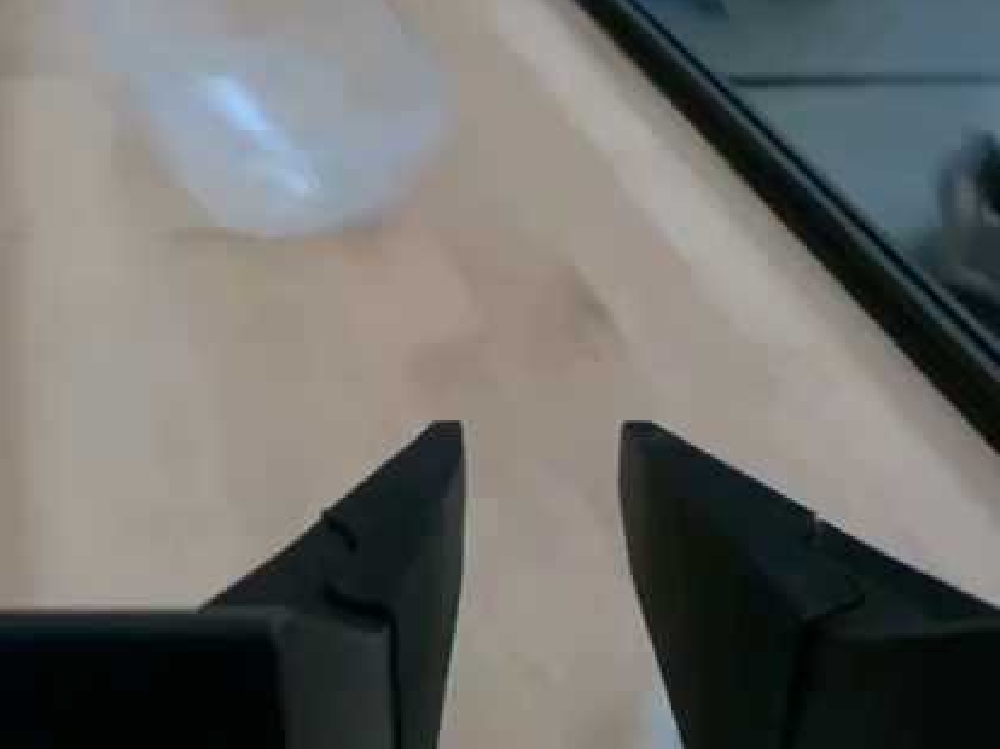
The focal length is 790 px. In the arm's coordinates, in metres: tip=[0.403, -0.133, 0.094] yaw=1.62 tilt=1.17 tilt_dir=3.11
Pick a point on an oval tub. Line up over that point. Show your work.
Oval tub: at (274, 78)
Spot straight below the gripper: (422, 713)
Offset right in the picture ≈ -0.079 m
Offset up in the picture ≈ 0.249 m
Picture right, in the arm's axes = (cos(yaw), sin(yaw)) = (cos(1.62), sin(1.62)) = (-0.049, 0.999)
Picture up, in the arm's axes = (-sin(yaw), cos(yaw)) = (-0.999, -0.049)
Move = offset right × picture right + offset up × picture up = -0.079 × (-0.049, 0.999) + 0.249 × (-0.999, -0.049) = (-0.245, -0.091) m
Goal = tip + move = (0.403, -0.133) + (-0.245, -0.091) = (0.158, -0.224) m
Length of the move = √((-0.245)² + (-0.091)²) = 0.261 m
Lined up already (within 0.02 m)? 0.261 ≥ 0.02, so no
